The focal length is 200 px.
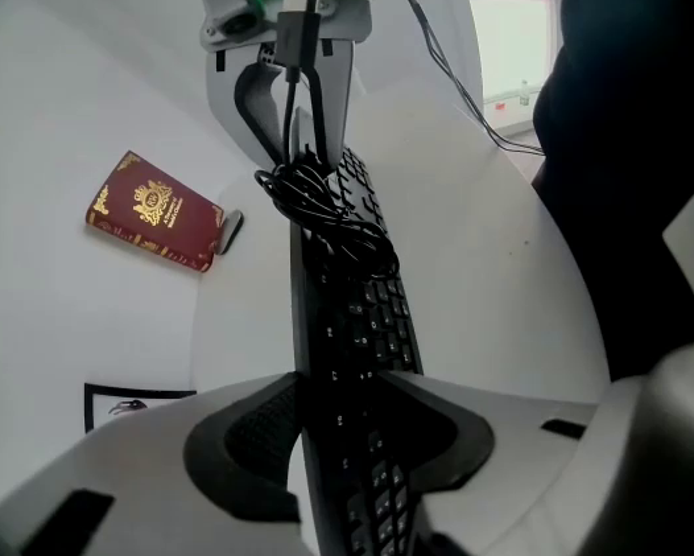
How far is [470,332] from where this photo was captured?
0.162 m

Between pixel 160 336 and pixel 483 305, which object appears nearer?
pixel 483 305

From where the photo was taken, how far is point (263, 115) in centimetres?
11.7

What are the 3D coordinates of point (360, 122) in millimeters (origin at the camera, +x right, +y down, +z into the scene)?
(31, -302, 325)

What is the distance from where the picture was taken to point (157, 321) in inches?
11.20

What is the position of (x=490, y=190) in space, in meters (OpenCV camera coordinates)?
(0.162, -0.096, 0.188)

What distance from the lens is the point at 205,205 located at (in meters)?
0.391

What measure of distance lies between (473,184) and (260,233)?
13.22 inches

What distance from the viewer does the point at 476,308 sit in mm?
165

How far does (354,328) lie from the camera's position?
121mm

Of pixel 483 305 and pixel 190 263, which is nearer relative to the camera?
pixel 483 305

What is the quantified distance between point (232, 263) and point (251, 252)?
0.055m

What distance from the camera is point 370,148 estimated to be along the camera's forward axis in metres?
0.287

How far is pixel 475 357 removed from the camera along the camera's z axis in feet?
0.504

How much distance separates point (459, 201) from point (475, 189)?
1.00 inches

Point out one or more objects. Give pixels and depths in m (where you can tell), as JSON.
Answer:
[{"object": "keyboard", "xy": [356, 313], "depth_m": 0.125}, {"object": "coiled black cable", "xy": [323, 200]}]

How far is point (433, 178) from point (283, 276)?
0.791 feet
